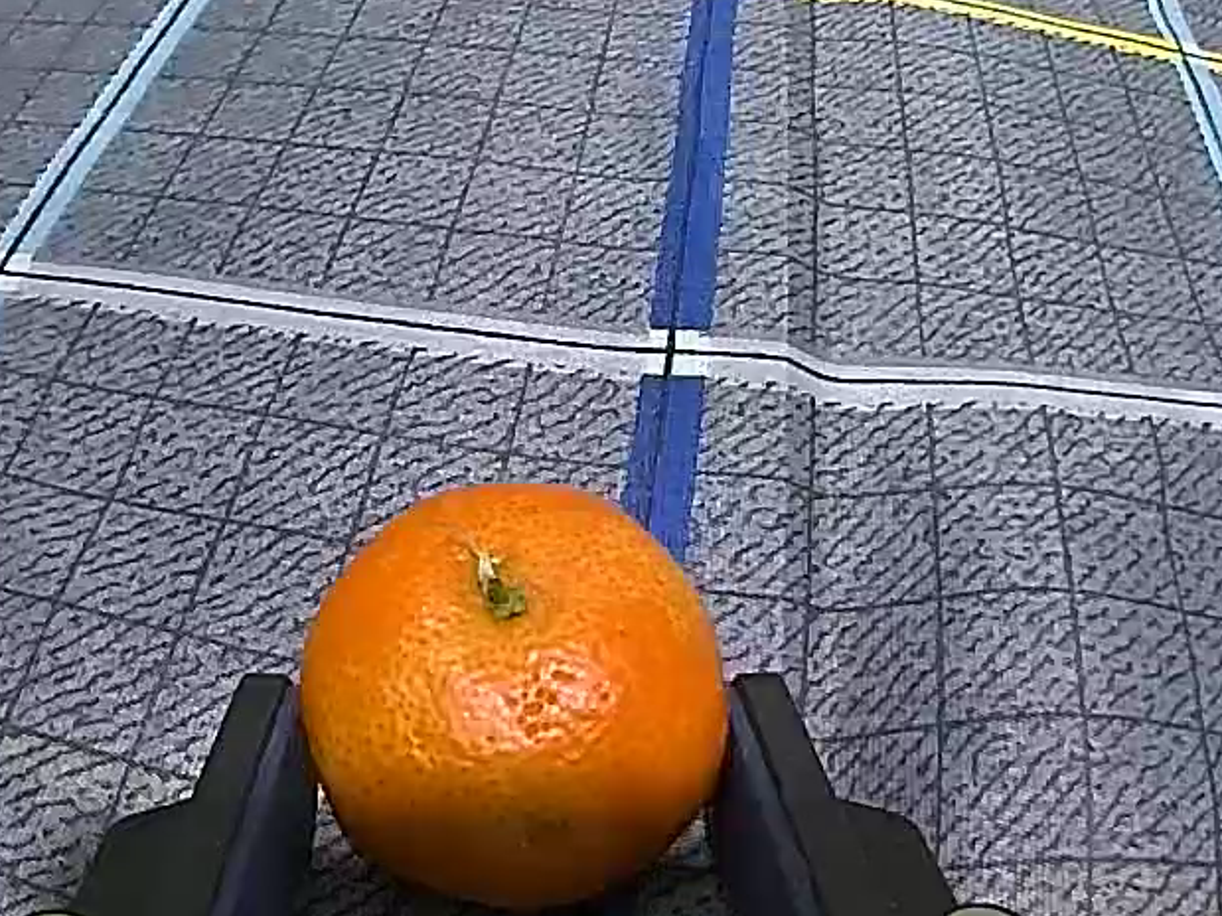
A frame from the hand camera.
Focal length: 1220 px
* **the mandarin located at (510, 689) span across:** 3.7 centimeters
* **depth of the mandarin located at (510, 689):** 9.6 centimeters
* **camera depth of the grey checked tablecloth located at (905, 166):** 19.0 centimeters
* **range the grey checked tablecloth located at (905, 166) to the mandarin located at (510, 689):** 13.1 centimeters
